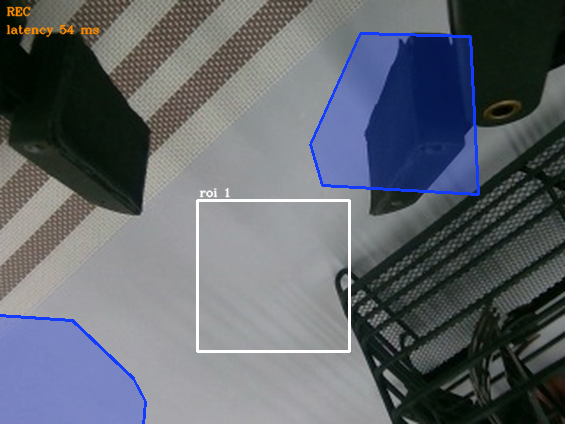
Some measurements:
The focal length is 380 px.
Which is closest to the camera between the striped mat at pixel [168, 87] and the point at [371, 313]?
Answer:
striped mat at pixel [168, 87]
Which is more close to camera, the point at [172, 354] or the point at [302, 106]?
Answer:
point at [302, 106]
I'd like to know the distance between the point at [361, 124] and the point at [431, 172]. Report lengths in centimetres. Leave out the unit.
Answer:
10.3
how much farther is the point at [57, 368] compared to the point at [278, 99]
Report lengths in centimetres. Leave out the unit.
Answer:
4.6
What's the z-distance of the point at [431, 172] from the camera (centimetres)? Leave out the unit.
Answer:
7.9
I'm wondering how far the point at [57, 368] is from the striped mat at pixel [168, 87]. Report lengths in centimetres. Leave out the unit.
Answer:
16.8
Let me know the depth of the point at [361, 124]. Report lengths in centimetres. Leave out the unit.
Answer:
17.6
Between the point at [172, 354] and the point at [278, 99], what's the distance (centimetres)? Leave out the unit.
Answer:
15.2
